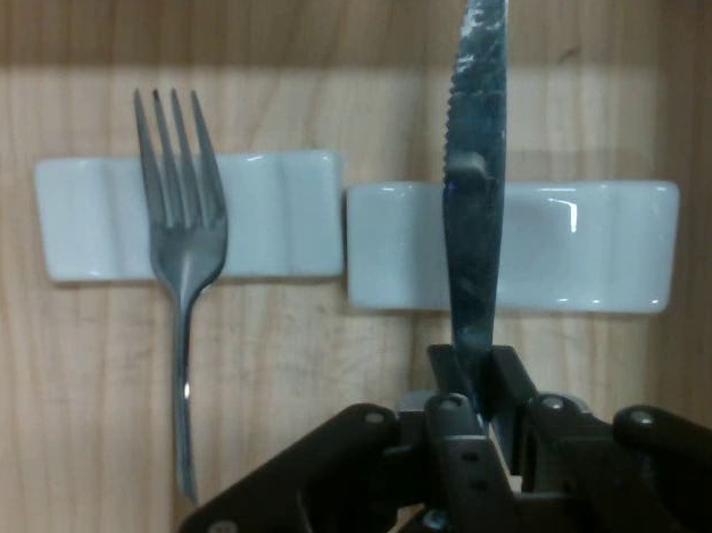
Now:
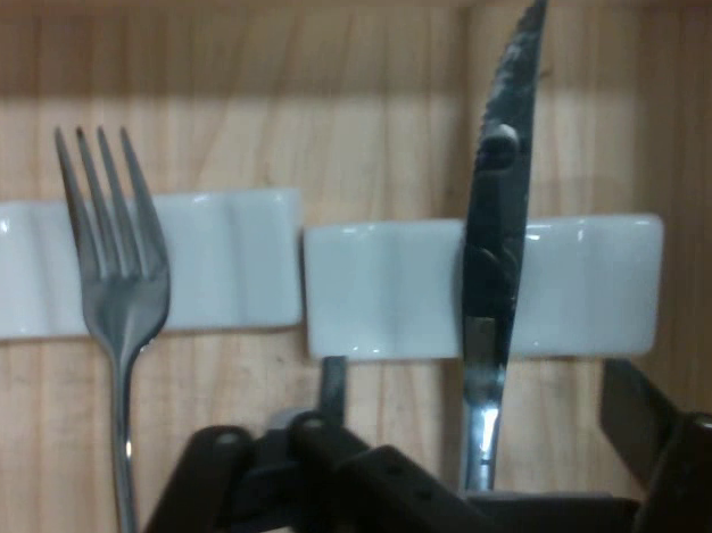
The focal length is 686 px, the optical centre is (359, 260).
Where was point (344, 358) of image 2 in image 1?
[380, 308]
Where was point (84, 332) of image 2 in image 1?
[151, 276]
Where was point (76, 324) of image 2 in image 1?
[143, 268]
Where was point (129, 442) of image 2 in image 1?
[187, 380]
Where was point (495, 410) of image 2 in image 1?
moved
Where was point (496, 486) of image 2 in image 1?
hidden
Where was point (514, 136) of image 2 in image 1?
moved
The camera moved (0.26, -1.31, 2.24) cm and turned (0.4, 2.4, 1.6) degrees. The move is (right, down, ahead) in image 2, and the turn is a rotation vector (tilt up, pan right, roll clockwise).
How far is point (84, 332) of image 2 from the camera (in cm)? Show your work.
Match in image 1: (151, 276)
Lens distortion: small
Without the rotation = (151, 276) rotated by (-0.4, -2.4, -1.6) degrees = (120, 287)
Shift in y = 287 − 332 = -45 px
Pixels from centre = 287 − 260 = 27 px
Depth = (focal length × move down − pixels from centre × move ahead) / shift = (686 × (-1.31) − 27 × 2.24) / (-45) = (-898.66 − 60.48) / (-45) = -959.14 / (-45) = 21.3 cm
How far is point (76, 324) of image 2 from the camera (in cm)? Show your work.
Match in image 1: (143, 268)
Lens distortion: small
Without the rotation = (143, 268) rotated by (-0.4, -2.4, -1.6) degrees = (111, 279)
Shift in y = 279 − 324 = -45 px
Pixels from centre = 279 − 260 = 19 px
Depth = (focal length × move down − pixels from centre × move ahead) / shift = (686 × (-1.31) − 19 × 2.24) / (-45) = (-898.66 − 42.56) / (-45) = -941.22 / (-45) = 20.9 cm
